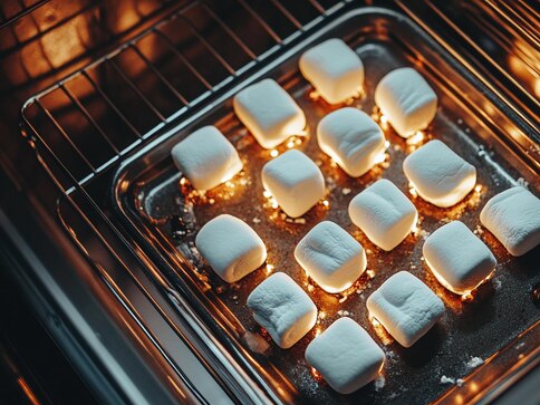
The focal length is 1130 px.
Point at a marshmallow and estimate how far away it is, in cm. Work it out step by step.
Position in the image: (345, 356)
Edge pixels: (315, 338), (377, 375)
Span in the image = √((377 − 315)² + (375 − 338)²) = 72 px
Physical span ≈ 2.8 cm
Distance from the camera = focal length × physical span ÷ span in the image = 1130 × 2.8 ÷ 72 = 43.9 cm
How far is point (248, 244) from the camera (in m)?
0.455
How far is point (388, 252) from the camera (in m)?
0.471
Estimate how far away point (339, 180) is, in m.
0.487
